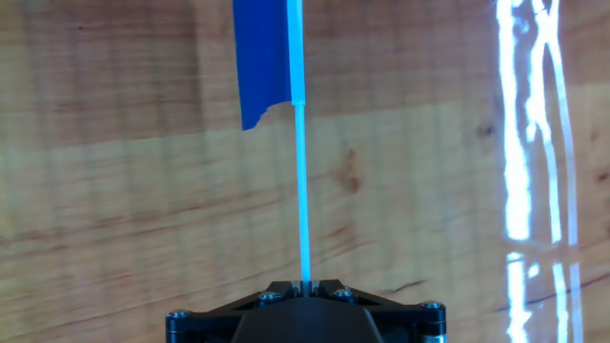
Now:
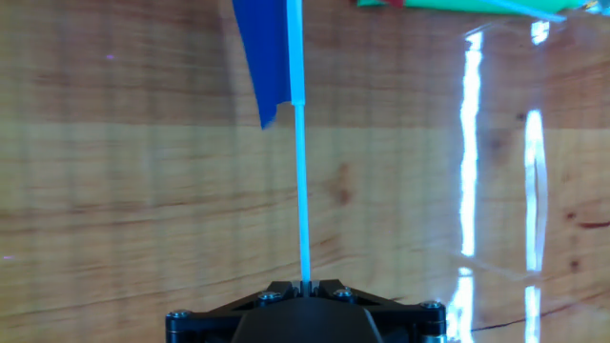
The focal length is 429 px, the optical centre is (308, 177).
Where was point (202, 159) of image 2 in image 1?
[211, 163]
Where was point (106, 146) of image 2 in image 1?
[120, 161]
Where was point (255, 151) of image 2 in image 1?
[261, 150]
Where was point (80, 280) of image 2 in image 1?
[112, 289]
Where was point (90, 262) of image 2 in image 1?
[118, 271]
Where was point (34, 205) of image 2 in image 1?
[63, 223]
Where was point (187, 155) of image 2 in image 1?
[196, 161]
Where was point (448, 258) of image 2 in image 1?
[471, 235]
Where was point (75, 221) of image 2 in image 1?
[101, 234]
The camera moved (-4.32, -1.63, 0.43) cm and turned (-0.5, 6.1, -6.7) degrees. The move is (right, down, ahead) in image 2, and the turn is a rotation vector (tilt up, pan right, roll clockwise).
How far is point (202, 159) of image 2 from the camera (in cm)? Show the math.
Same point in image 1: (211, 163)
Lens distortion: small
With the camera's turn undone = (211, 163) rotated by (0.5, -6.1, 6.7) degrees = (164, 144)
Parallax in x = 164 - 202 = -38 px
Pixels from centre = 164 - 308 = -144 px
Depth = (focal length × move right - pixels from centre × move ahead) / parallax = (429 × (-4.32) - (-144) × 0.43) / (-38) = (-1853.28 - (-61.92)) / (-38) = -1791.36 / (-38) = 47.1 cm
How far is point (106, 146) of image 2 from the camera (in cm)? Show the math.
Same point in image 1: (120, 161)
Lens distortion: small
With the camera's turn undone = (120, 161) rotated by (0.5, -6.1, 6.7) degrees = (66, 130)
Parallax in x = 66 - 106 = -40 px
Pixels from centre = 66 - 308 = -242 px
Depth = (focal length × move right - pixels from centre × move ahead) / parallax = (429 × (-4.32) - (-242) × 0.43) / (-40) = (-1853.28 - (-104.06)) / (-40) = -1749.22 / (-40) = 43.7 cm
